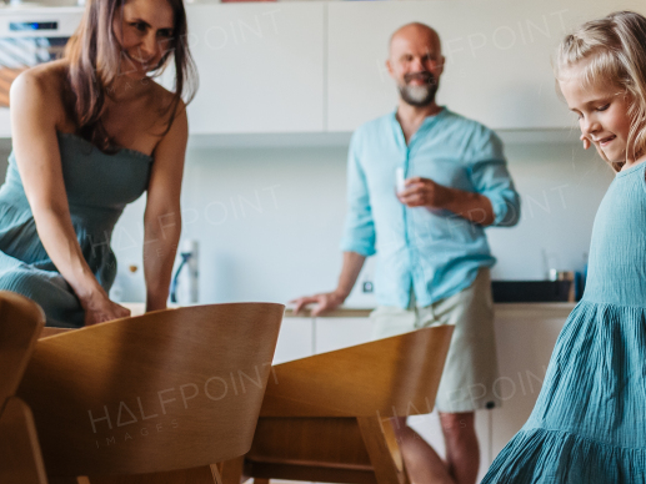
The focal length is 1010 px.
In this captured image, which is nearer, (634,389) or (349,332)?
(634,389)

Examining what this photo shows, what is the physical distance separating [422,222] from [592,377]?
167 cm

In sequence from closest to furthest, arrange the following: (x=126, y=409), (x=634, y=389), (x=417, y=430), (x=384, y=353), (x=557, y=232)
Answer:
(x=126, y=409) → (x=634, y=389) → (x=384, y=353) → (x=417, y=430) → (x=557, y=232)

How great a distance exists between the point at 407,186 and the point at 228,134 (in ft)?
2.93

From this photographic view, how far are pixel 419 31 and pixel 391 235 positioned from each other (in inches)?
24.2

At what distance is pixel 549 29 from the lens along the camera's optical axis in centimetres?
341

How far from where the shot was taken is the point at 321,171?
3.88m

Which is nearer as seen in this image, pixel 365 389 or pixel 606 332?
pixel 606 332

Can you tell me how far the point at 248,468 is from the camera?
205 centimetres

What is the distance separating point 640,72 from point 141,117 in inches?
38.3

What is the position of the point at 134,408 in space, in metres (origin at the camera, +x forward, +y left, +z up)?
(1.08, 0.20, -0.18)

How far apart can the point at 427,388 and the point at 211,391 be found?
1.06m

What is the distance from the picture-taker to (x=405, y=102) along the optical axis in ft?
10.3

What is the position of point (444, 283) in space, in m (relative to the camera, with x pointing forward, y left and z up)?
(3.04, -0.37, -0.13)

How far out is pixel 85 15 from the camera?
6.28 feet

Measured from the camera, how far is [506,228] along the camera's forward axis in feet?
12.4

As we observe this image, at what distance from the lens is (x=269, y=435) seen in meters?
2.08

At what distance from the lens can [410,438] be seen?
2969 mm

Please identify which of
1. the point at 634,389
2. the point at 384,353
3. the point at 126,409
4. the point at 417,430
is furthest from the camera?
the point at 417,430

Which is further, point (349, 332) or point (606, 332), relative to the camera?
point (349, 332)

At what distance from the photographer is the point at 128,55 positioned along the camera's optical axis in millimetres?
1935

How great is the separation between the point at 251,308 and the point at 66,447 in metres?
0.27

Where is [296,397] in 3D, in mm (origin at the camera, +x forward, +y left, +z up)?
(2015, 52, -315)
